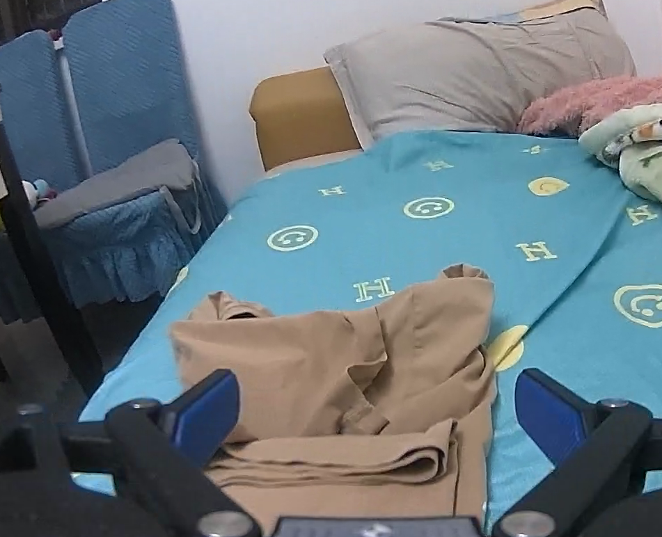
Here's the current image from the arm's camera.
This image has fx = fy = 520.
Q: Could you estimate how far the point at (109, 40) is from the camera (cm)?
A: The camera is 126.3 cm from the point at (109, 40).
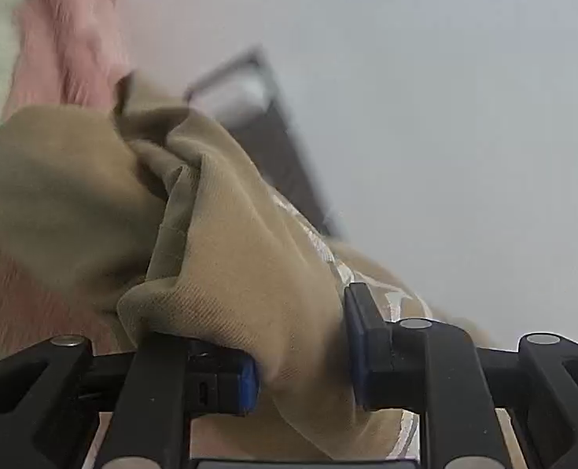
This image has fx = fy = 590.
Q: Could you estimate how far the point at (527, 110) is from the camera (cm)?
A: The camera is 43.9 cm from the point at (527, 110).
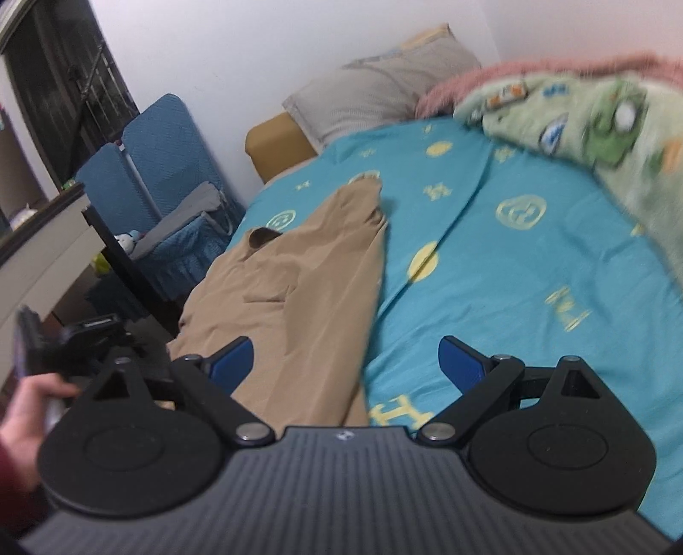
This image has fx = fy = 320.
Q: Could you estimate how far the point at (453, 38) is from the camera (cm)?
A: The camera is 92.0 cm from the point at (453, 38).
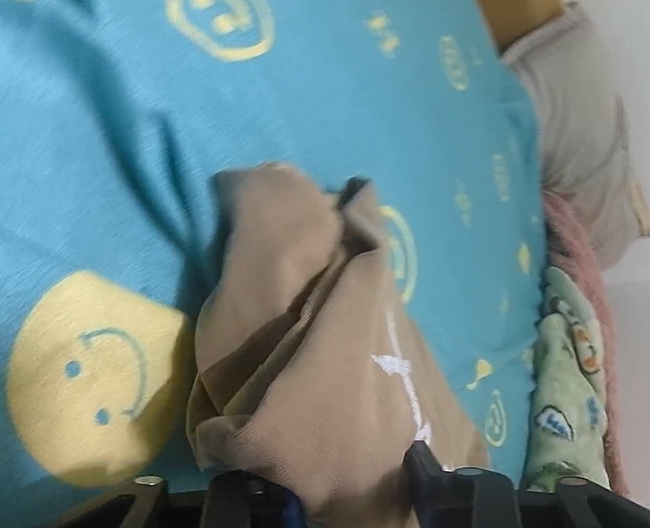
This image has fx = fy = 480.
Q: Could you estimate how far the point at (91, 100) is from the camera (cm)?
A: The camera is 15.9 cm from the point at (91, 100).
